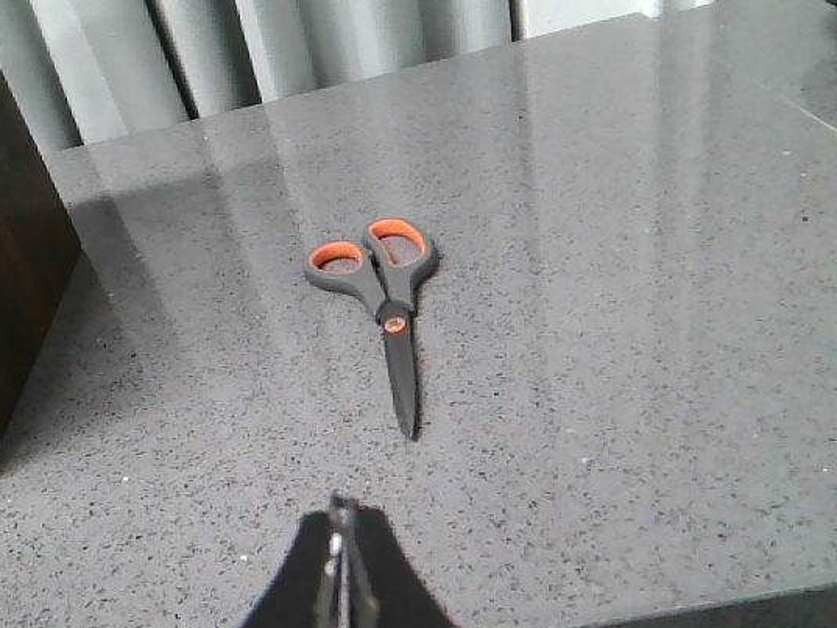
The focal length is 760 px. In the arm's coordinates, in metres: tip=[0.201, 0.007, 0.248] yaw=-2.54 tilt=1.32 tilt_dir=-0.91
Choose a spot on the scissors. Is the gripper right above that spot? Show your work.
Scissors: at (381, 271)
Where the gripper would land: below the picture
Error right in the picture: about -0.005 m
Error up in the picture: about 0.323 m
Picture right, in the arm's axes = (cos(yaw), sin(yaw)) = (cos(-2.54), sin(-2.54)) = (-0.824, -0.566)
Picture up, in the arm's axes = (-sin(yaw), cos(yaw)) = (0.566, -0.824)
Move = error right * picture right + error up * picture up = -0.005 * (-0.824, -0.566) + 0.323 * (0.566, -0.824) = (0.187, -0.263) m
Goal = tip + move = (0.201, 0.007) + (0.187, -0.263) = (0.388, -0.256) m
Distance to move = sqrt(0.187^2 + (-0.263)^2) = 0.323 m
Lined up (within 0.02 m)? 0.323 >= 0.02, so no
